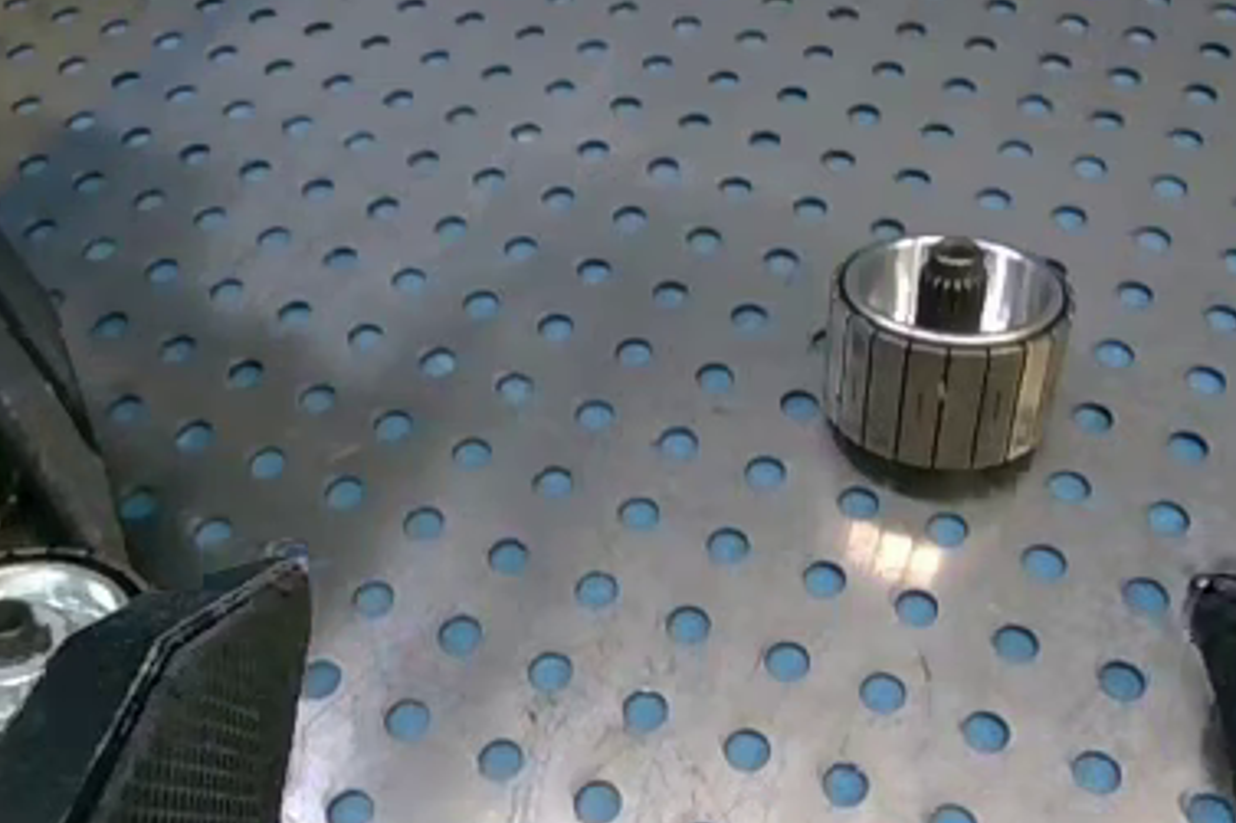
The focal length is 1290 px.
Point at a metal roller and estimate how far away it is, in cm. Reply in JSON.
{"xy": [945, 329], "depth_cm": 19.7}
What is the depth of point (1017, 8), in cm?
28.0
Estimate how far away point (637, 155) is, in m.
0.261
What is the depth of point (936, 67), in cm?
27.0
